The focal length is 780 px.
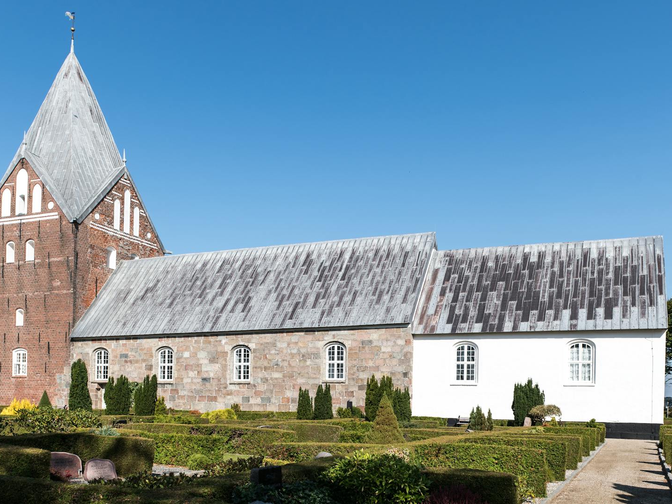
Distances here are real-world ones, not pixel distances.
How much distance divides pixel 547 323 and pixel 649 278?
367 cm

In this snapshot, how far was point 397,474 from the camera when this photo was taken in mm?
9466

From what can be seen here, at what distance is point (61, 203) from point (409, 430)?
1990cm

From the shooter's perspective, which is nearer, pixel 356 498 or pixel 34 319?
pixel 356 498

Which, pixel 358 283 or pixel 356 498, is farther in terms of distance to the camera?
pixel 358 283

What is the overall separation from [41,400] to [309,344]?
34.3ft

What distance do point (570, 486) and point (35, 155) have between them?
27.2m

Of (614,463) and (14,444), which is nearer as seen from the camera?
(14,444)

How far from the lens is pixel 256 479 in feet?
30.7

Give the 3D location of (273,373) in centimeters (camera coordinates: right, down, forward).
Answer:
(-222, 430, 2749)

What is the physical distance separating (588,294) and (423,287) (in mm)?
5626

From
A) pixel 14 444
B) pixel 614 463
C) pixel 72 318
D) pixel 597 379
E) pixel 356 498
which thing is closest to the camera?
pixel 356 498

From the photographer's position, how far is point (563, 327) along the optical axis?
24.4m

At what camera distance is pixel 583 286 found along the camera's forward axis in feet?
83.8

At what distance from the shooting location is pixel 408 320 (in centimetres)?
2576

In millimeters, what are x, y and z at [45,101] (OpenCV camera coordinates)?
(-13000, -6745, 34897)

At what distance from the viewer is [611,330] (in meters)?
23.8

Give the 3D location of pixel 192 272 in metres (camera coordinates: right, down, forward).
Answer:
(-5.94, 0.87, 32.35)

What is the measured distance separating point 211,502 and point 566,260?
21.1 meters

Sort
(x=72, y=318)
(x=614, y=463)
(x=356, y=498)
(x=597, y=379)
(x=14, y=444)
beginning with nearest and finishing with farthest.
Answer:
(x=356, y=498), (x=14, y=444), (x=614, y=463), (x=597, y=379), (x=72, y=318)

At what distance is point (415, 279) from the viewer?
27.5 m

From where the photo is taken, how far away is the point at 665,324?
23175 mm

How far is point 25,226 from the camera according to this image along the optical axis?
107 ft
